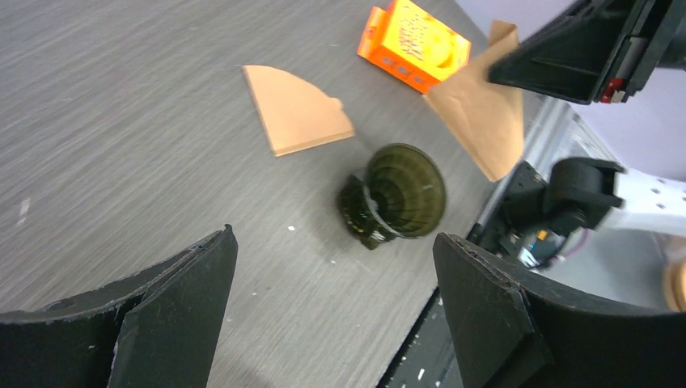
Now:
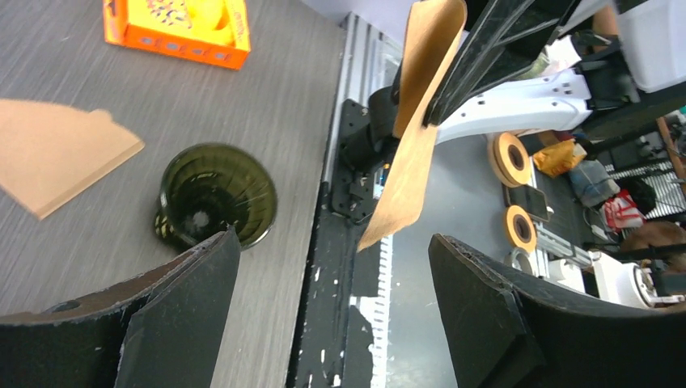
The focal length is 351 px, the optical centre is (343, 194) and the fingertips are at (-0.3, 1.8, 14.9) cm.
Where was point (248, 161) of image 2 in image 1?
[433, 171]
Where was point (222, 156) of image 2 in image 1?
[414, 160]
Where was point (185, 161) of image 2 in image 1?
[387, 152]
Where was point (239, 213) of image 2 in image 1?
[406, 213]
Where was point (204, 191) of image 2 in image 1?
[384, 185]
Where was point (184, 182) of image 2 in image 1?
[380, 168]
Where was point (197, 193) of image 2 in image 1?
[380, 184]
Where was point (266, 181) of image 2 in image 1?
[441, 193]
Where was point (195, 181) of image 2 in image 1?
[386, 172]
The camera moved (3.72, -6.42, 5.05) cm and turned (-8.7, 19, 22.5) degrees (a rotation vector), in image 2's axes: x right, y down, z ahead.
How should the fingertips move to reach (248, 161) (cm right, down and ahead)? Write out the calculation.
In image 1: (433, 171)
Lens distortion: small
Without the rotation = (433, 171) rotated by (8.7, -19, -22.5) degrees = (292, 108)
Shift in y = 108 - 161 = -53 px
Pixels from centre = 108 - 194 = -86 px
Depth = (focal length * move down - pixels from centre * move ahead) / shift = (351 * (-6.42) - (-86) * 5.05) / (-53) = (-2253.42 - (-434.3)) / (-53) = -1819.12 / (-53) = 34.3 cm
Right of the camera = (x - centre x) * depth / focal length = (248 - 343) * 34.3 / 351 = -9.3 cm
Down from the camera = (y - centre y) * depth / focal length = (161 - 194) * 34.3 / 351 = -3.2 cm
Offset = (right, down, depth) - fingertips = (-9.3, -3.2, 34.3) - (-0.3, 1.8, 14.9) = (-9.0, -5.0, 19.4) cm
Would closing now pinch that exact spot? no
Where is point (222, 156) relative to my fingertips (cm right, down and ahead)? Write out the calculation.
In image 1: (414, 160)
Lens distortion: small
Without the rotation = (414, 160) rotated by (8.7, -19, -22.5) degrees = (270, 104)
Shift in y = 104 - 156 = -52 px
Pixels from centre = 104 - 194 = -90 px
Depth = (focal length * move down - pixels from centre * move ahead) / shift = (351 * (-6.42) - (-90) * 5.05) / (-52) = (-2253.42 - (-454.5)) / (-52) = -1798.92 / (-52) = 34.6 cm
Right of the camera = (x - centre x) * depth / focal length = (222 - 343) * 34.6 / 351 = -11.9 cm
Down from the camera = (y - centre y) * depth / focal length = (156 - 194) * 34.6 / 351 = -3.7 cm
Offset = (right, down, depth) - fingertips = (-11.9, -3.7, 34.6) - (-0.3, 1.8, 14.9) = (-11.6, -5.5, 19.7) cm
Would closing now pinch that exact spot? no
